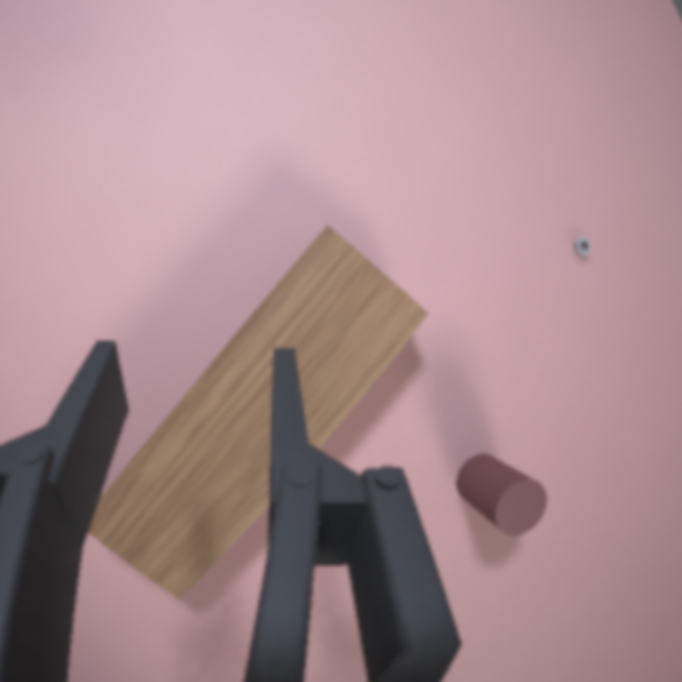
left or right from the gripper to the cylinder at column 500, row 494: right
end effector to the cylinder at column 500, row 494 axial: 3 centimetres
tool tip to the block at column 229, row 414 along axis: 5 centimetres
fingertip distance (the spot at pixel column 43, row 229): 16 centimetres
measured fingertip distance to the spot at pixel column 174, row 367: 11 centimetres
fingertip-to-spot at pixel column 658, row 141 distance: 34 centimetres
